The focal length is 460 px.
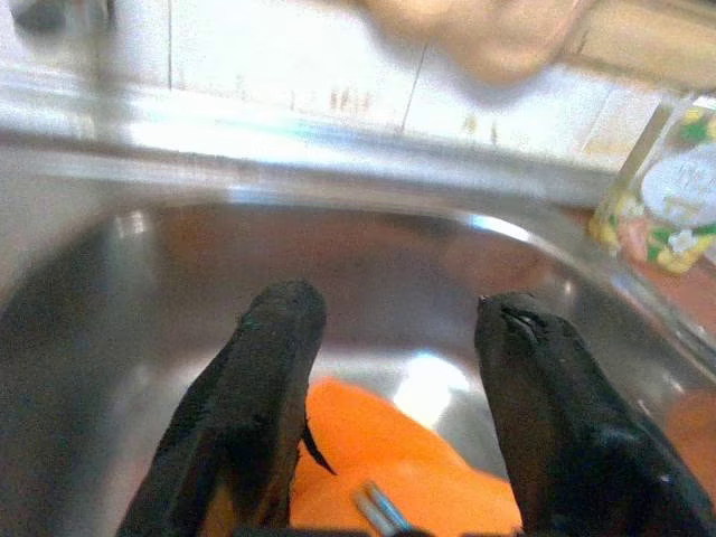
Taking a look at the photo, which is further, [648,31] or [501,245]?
[648,31]

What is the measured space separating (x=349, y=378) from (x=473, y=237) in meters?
0.142

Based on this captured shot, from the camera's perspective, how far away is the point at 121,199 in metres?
0.265

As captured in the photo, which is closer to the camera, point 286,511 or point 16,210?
point 286,511

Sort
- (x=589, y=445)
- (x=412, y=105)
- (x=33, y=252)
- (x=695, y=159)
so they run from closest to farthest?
(x=589, y=445)
(x=33, y=252)
(x=695, y=159)
(x=412, y=105)

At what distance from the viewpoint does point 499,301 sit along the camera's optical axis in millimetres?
95

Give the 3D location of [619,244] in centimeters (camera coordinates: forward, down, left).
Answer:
(35.1, -1.8, -20.2)

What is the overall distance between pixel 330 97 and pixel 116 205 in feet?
0.582

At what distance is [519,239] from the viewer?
12.87 inches

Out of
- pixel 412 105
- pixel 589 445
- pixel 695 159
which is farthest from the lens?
pixel 412 105

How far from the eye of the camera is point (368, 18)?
12.90 inches

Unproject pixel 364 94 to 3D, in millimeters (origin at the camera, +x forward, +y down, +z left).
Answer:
(355, -137, -2)

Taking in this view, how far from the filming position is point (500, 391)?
8.8 centimetres

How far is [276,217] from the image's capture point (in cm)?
29.5

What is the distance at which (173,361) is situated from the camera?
0.298 metres

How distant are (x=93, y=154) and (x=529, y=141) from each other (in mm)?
351

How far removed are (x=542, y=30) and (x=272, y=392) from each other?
36.8 cm

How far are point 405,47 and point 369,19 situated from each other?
0.112 ft

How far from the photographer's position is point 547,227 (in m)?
0.347

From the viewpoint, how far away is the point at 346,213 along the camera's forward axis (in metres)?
0.308

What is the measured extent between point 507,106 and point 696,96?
0.133 metres

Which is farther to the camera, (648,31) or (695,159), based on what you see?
(648,31)

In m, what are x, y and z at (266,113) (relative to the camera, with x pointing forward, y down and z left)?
(0.347, -0.119, 0.073)
